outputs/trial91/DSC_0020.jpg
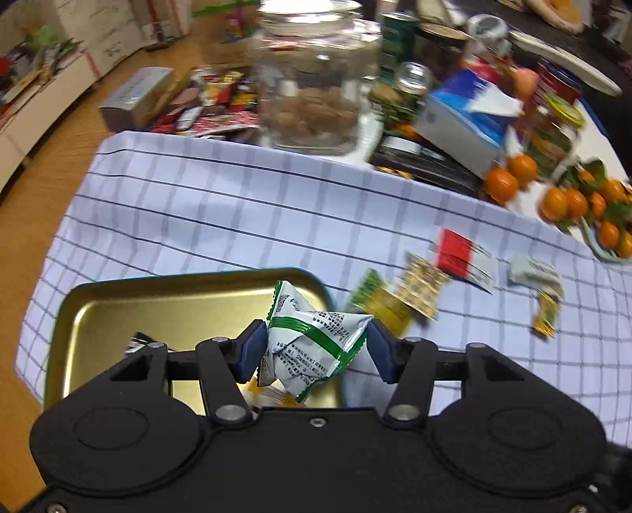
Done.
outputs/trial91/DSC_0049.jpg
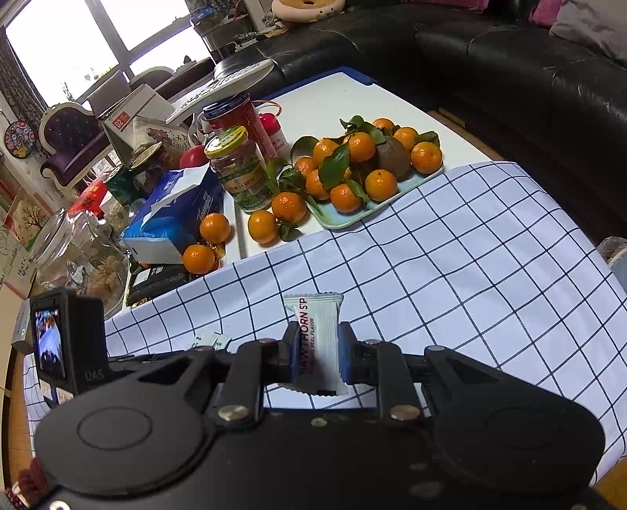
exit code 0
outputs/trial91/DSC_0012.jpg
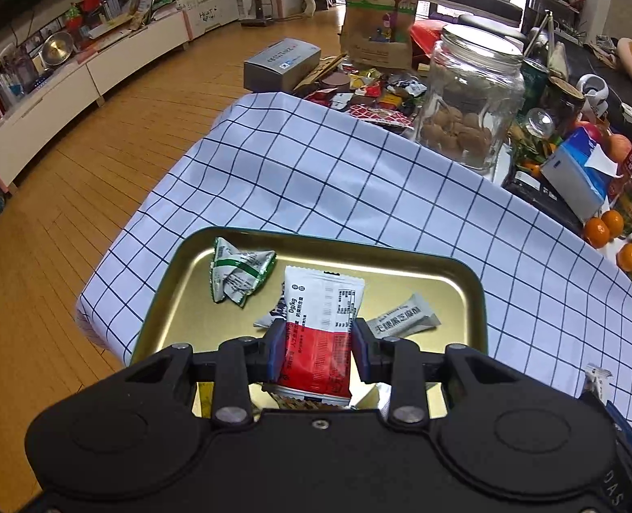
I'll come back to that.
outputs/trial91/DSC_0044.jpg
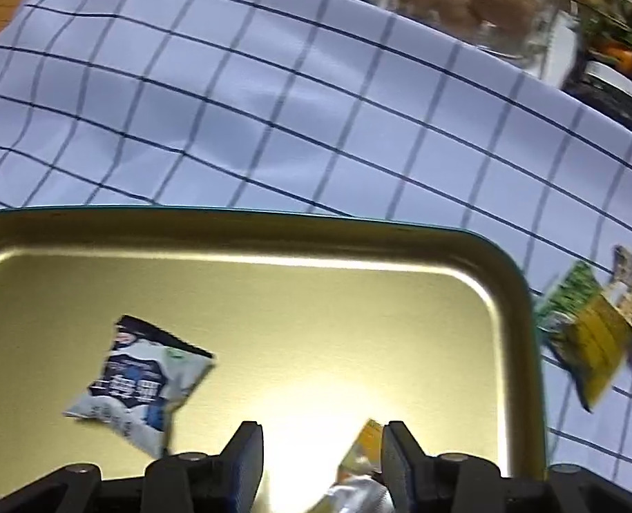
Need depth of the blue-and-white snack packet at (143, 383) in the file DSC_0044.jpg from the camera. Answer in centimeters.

20.4 cm

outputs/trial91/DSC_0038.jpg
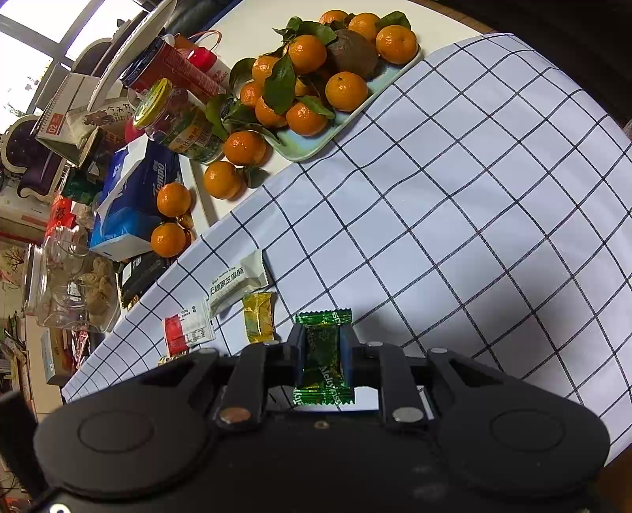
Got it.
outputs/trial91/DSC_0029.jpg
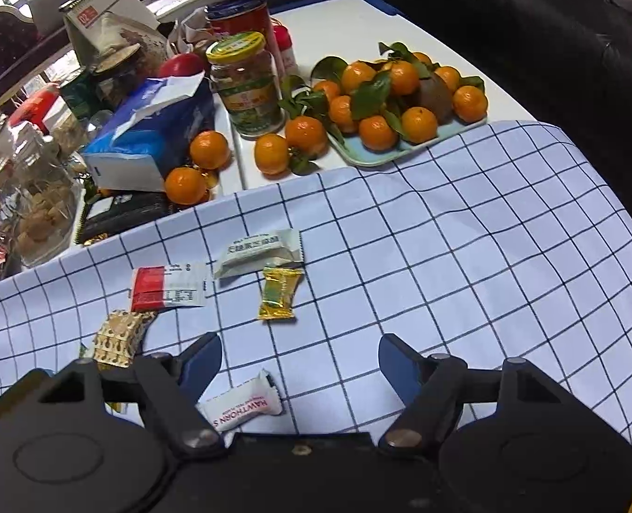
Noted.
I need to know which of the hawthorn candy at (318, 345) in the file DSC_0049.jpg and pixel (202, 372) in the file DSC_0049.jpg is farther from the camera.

The hawthorn candy at (318, 345) in the file DSC_0049.jpg

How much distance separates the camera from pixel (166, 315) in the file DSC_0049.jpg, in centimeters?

33.1 cm

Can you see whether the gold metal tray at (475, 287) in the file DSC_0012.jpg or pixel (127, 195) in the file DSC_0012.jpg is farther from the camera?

Pixel (127, 195) in the file DSC_0012.jpg

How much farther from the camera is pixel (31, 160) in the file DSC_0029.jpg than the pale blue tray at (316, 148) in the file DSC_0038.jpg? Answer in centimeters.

4.0 cm

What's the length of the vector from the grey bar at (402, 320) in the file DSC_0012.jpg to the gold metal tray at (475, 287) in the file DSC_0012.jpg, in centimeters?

8.1 cm

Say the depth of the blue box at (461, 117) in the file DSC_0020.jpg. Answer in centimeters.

25.9 cm

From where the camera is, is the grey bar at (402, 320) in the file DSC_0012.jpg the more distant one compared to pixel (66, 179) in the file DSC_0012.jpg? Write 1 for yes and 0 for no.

0

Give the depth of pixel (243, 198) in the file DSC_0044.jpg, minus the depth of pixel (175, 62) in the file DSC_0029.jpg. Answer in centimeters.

-12.9 cm

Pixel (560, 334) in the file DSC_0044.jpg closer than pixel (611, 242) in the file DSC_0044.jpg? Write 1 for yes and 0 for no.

1

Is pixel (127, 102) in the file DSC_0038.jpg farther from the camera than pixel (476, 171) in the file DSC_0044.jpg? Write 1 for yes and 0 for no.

1

